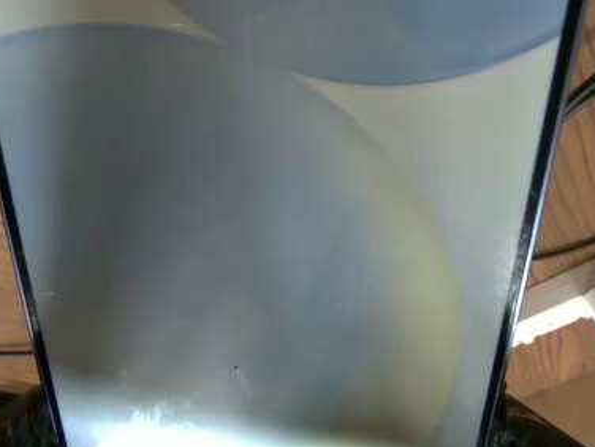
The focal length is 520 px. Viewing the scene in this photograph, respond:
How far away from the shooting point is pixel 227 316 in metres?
0.08

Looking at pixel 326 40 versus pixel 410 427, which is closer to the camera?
pixel 326 40

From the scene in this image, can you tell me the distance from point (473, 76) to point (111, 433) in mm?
78

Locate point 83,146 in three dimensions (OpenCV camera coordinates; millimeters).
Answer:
(-29, -10, 68)

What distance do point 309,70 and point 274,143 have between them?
0.033 ft

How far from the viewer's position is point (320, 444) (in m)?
0.08

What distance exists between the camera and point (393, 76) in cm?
6.3

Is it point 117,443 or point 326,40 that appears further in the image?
point 117,443

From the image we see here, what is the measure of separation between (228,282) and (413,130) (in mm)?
33

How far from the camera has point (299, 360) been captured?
0.258 feet

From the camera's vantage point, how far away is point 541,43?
62mm

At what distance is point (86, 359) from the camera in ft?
0.26

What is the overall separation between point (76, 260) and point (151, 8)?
37 mm

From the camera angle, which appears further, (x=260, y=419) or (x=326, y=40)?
(x=260, y=419)

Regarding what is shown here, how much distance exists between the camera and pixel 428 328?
76 millimetres

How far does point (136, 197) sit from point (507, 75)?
0.05 meters

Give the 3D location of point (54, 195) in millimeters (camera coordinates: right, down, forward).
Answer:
(-34, -4, 70)

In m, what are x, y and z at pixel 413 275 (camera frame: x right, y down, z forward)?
(0.016, 0.007, 0.073)

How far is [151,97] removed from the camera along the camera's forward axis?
2.57 inches

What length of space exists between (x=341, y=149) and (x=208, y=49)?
2.1 centimetres

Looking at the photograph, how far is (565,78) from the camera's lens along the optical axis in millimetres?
64
